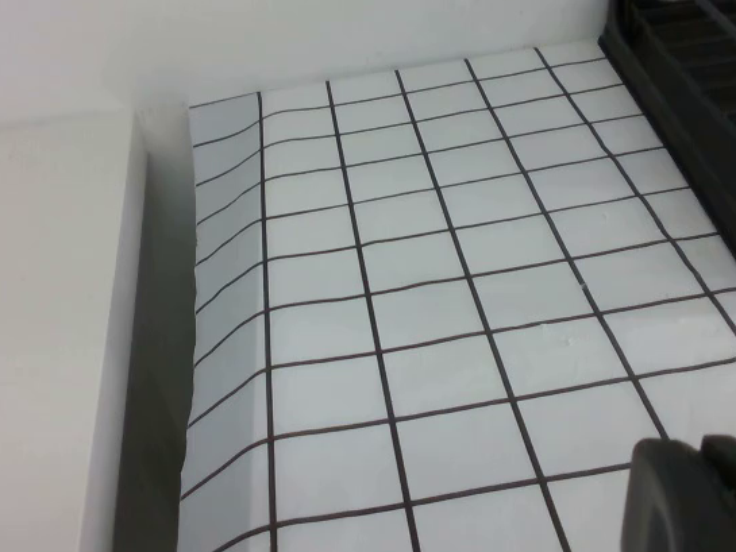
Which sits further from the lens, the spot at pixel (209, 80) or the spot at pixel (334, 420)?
the spot at pixel (209, 80)

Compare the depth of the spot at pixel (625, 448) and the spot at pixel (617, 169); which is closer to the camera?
the spot at pixel (625, 448)

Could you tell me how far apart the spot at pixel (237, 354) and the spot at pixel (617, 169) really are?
24.4 cm

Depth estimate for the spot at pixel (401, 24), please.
56.7 cm

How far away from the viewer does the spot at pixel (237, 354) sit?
40.4 cm

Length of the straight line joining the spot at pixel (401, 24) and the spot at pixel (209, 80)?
13.8 cm

